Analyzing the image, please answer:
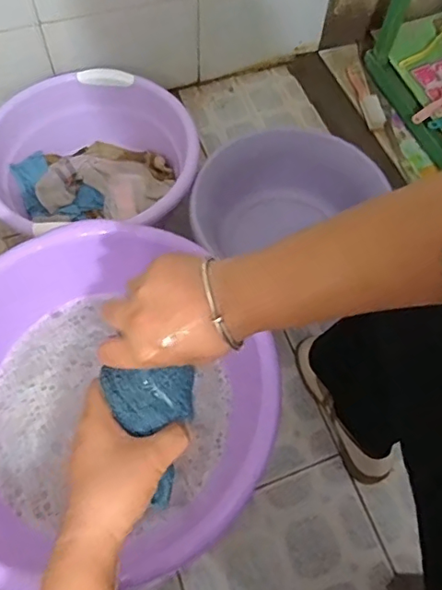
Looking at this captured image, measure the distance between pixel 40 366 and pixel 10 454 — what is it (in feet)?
0.332

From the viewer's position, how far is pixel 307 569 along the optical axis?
815 mm

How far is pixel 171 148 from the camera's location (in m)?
1.062

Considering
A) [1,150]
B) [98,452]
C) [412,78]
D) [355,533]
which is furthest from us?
[412,78]

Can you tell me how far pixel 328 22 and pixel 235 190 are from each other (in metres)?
0.552

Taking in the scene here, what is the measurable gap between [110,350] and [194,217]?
0.553 metres

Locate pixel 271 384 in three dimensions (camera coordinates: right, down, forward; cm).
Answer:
(5.2, 9.0, 56.0)

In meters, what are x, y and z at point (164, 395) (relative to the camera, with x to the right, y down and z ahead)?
(-0.042, 0.073, 0.412)

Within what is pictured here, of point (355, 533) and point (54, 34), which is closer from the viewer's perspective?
point (355, 533)

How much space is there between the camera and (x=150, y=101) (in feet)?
3.319

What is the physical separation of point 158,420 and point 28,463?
0.277 metres

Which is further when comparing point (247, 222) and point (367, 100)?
point (367, 100)

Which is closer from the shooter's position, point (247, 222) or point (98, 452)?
point (98, 452)

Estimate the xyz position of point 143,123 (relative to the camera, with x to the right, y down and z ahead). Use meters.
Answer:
(-0.158, -0.351, 1.056)

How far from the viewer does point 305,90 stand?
1.235 meters

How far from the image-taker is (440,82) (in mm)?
1133

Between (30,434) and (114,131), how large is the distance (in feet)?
2.244

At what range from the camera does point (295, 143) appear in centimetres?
96.0

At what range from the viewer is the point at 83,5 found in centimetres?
97.7

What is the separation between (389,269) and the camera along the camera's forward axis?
307mm

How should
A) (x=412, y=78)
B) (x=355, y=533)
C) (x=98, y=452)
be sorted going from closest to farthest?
(x=98, y=452) < (x=355, y=533) < (x=412, y=78)

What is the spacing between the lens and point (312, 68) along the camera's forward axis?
1.234 metres

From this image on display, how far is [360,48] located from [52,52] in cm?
71.2
